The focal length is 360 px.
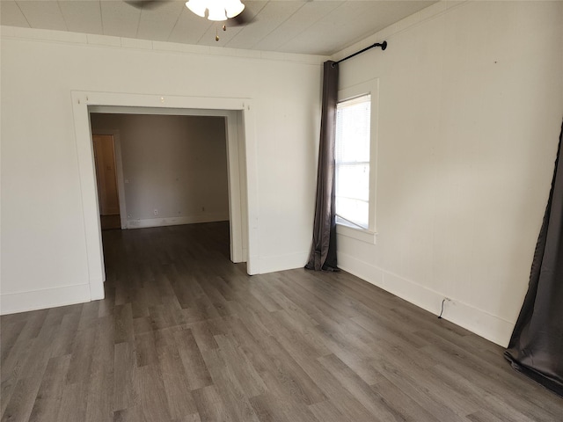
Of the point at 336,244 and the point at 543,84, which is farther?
the point at 336,244

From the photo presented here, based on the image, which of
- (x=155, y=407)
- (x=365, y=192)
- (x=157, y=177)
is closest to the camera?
(x=155, y=407)

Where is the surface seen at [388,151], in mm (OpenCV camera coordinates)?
(1092, -607, 3643)

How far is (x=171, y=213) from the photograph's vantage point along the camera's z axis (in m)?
8.27

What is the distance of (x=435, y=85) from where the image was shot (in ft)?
10.1

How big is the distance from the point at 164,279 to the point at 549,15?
433 cm

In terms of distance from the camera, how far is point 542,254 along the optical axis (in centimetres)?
227

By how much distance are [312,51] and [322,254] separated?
248 cm

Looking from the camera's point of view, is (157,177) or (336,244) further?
(157,177)

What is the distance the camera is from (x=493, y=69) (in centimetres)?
259

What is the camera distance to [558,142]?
2223 mm

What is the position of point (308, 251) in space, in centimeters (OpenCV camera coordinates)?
(36, 53, 477)

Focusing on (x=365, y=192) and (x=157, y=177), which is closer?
(x=365, y=192)

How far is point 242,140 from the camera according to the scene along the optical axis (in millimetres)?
4445

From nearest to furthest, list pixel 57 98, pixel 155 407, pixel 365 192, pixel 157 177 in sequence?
1. pixel 155 407
2. pixel 57 98
3. pixel 365 192
4. pixel 157 177

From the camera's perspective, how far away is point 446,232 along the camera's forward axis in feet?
10.0

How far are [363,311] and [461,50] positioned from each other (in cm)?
235

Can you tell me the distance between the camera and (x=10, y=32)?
3.19 metres

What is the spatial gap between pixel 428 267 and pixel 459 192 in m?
0.76

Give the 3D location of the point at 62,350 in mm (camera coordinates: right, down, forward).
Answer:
(-1681, 1072, 2742)

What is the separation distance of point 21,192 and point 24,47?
1.33 metres

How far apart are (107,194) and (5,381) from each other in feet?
25.9

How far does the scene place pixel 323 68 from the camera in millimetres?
4461
